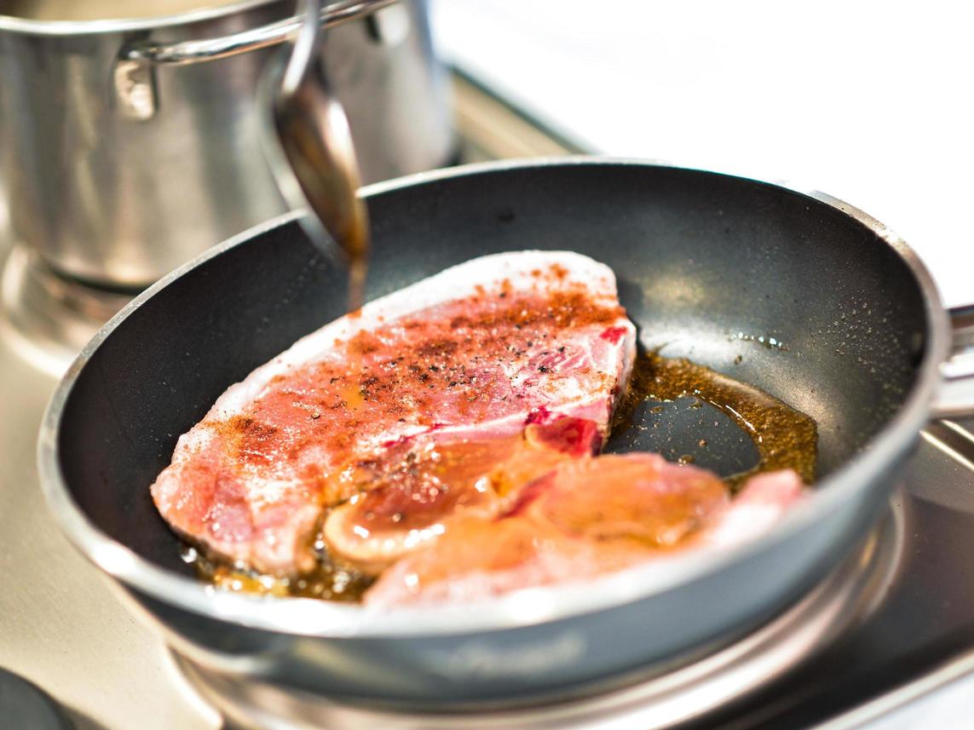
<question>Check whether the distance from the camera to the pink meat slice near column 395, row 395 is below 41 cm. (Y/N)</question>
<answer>N</answer>
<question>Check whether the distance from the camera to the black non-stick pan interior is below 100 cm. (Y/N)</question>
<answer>Y</answer>
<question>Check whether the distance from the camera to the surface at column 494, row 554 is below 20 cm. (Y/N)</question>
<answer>N</answer>
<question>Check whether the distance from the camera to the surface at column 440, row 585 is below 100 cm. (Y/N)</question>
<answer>Y</answer>
